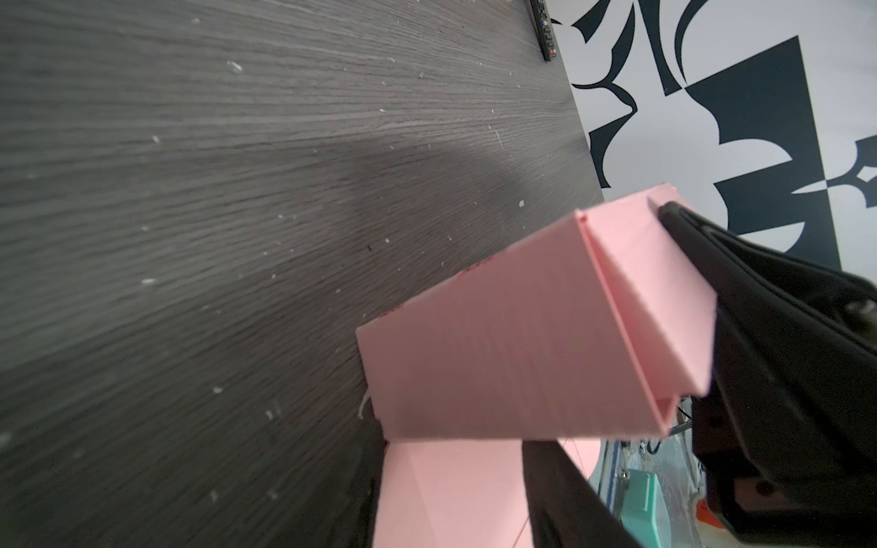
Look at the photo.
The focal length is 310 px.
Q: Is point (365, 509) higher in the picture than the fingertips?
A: No
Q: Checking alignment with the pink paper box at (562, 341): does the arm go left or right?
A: Right
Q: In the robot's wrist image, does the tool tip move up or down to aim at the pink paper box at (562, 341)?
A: Up
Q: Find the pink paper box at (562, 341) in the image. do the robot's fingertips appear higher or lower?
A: Lower
